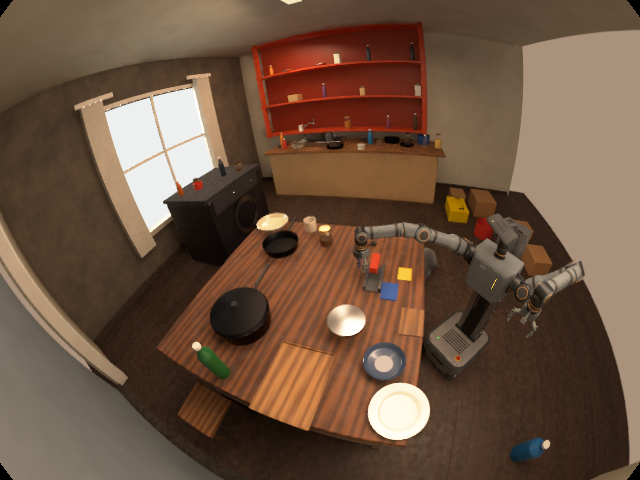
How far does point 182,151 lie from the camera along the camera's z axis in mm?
3070

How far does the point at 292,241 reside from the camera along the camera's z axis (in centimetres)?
167.6

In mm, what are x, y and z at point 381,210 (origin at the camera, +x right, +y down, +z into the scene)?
(968, -464, 3594)

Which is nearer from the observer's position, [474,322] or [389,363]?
[389,363]

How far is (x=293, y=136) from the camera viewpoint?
4.525 m

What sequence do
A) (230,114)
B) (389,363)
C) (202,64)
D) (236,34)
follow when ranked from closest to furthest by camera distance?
(389,363) → (236,34) → (202,64) → (230,114)

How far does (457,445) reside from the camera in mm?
976

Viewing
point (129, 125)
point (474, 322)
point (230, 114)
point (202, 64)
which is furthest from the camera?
point (230, 114)

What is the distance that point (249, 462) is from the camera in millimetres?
1069

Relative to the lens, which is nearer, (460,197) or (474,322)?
(474,322)

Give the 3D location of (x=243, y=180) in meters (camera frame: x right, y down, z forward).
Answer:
(-0.946, -0.736, 2.739)

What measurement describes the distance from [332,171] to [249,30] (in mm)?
2652

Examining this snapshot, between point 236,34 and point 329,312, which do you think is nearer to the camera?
point 329,312

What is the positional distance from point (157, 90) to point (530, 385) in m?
5.406

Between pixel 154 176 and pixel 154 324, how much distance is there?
2.001 m

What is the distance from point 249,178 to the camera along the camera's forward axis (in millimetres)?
2848

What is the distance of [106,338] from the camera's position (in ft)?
6.350

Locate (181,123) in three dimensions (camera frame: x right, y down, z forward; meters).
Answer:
(-2.164, -1.820, 2.916)

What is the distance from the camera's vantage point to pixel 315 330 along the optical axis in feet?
3.491

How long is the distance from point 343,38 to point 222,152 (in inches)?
115.57

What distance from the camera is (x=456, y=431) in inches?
41.97

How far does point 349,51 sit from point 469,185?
3.318 metres

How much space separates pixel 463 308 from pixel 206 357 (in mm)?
2192
